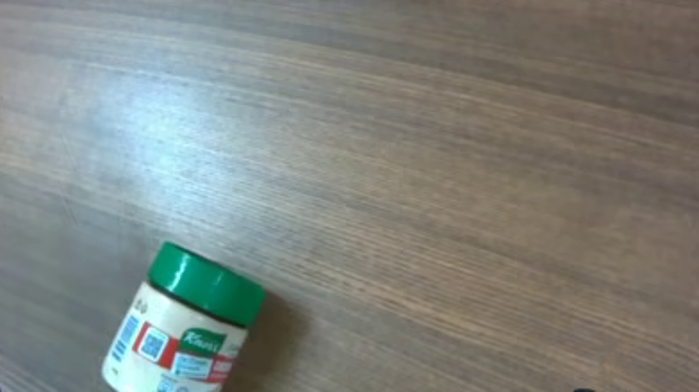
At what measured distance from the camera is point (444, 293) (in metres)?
0.334

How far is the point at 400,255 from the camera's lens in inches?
13.56

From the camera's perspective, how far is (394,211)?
35.3 centimetres

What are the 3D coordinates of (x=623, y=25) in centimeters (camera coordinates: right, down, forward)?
(15.8, -9.9, 35.7)

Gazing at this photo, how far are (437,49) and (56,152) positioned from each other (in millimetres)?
287

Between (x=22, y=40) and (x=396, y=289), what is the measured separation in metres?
0.373

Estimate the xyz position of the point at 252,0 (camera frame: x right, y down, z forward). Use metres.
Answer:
(-0.071, -0.142, 0.418)

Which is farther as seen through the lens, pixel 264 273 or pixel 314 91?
pixel 314 91

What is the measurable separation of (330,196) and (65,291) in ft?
0.652

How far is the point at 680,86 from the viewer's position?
34.1 centimetres

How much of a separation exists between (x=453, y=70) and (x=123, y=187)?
0.237 meters

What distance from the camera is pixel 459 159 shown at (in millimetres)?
354

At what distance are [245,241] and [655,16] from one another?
0.276 m

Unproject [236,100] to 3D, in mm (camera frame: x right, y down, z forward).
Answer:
(-79, -66, 397)

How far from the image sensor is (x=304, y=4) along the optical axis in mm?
408

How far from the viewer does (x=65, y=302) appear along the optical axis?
0.381 m

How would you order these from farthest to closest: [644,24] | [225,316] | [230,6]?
[230,6]
[644,24]
[225,316]

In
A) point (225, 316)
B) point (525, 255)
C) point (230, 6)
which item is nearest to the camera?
point (225, 316)

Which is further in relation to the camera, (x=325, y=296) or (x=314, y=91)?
(x=314, y=91)

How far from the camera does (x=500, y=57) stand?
367 mm

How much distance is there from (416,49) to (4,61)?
1.115 feet

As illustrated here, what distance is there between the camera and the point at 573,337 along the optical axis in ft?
1.033

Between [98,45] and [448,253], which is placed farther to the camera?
[98,45]
